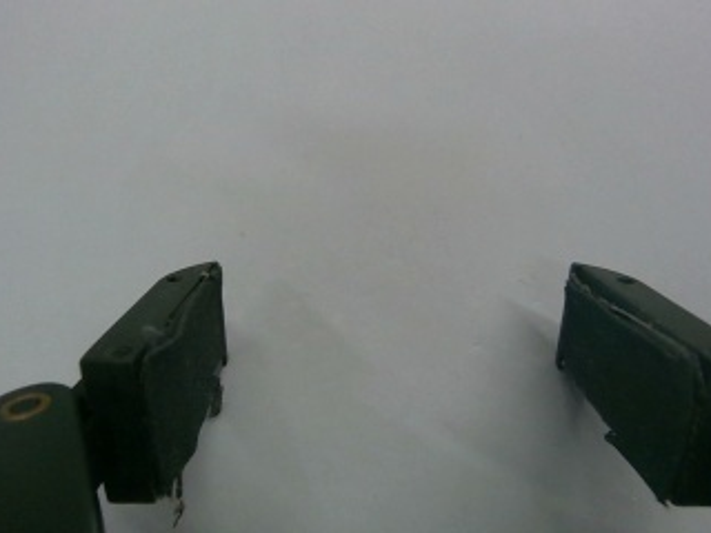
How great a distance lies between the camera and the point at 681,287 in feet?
0.404

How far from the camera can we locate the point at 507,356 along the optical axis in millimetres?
116

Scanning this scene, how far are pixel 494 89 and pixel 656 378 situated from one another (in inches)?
4.31

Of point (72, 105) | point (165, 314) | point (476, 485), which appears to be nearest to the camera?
point (165, 314)

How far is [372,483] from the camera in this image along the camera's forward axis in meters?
0.102

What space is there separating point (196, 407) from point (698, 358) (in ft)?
0.244

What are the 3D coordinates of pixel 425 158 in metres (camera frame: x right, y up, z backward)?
(0.020, 0.031, -0.139)

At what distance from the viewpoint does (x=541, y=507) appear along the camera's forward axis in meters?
0.102

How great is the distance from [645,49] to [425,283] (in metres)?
0.116

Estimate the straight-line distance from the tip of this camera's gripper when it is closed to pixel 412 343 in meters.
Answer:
0.012

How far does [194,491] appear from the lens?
101mm

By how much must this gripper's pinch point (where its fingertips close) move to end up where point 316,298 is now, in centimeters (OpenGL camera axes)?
(-1.8, 0.0, -0.8)

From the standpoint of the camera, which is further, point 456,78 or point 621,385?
point 456,78

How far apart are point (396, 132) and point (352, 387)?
2.99 inches

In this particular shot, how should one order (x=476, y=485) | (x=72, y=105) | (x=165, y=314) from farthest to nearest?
(x=72, y=105), (x=476, y=485), (x=165, y=314)

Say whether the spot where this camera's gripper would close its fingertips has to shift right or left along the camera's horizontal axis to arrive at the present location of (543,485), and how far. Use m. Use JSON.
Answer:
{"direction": "right", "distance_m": 0.033}

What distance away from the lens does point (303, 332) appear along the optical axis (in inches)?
4.61

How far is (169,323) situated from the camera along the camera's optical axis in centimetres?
7.4

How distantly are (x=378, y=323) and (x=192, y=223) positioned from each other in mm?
56

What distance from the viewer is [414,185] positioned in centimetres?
13.4

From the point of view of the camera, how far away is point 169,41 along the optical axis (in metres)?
0.159

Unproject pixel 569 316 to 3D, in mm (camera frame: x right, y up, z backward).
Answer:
(43, -10, -96)

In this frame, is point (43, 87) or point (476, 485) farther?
point (43, 87)

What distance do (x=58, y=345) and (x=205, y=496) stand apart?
4.9cm

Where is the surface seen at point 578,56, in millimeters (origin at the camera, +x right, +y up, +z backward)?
(74, 69, -159)

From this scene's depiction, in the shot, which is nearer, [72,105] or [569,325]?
[569,325]

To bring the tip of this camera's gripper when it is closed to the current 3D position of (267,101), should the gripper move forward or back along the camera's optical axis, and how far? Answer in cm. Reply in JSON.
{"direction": "forward", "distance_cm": 3.4}
